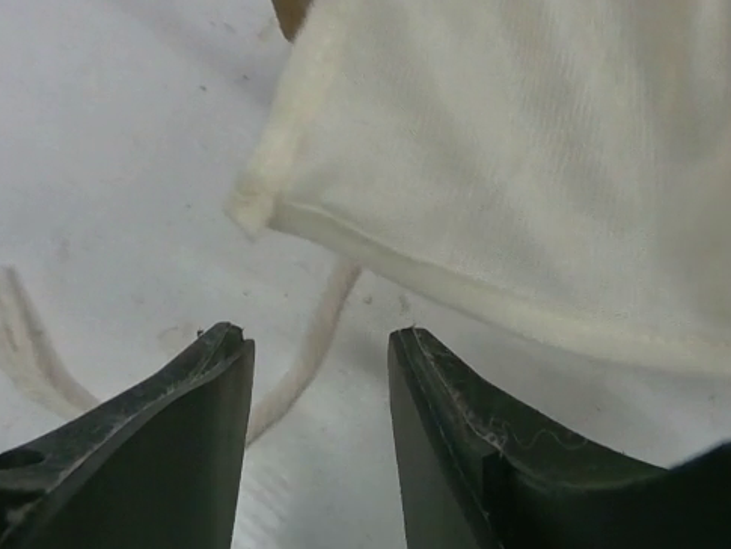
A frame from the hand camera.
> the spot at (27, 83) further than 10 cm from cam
yes
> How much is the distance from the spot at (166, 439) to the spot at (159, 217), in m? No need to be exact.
0.15
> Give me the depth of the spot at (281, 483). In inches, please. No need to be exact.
8
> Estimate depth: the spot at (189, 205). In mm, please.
220
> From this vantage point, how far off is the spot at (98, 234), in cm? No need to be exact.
22
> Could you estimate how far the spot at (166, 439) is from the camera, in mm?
83
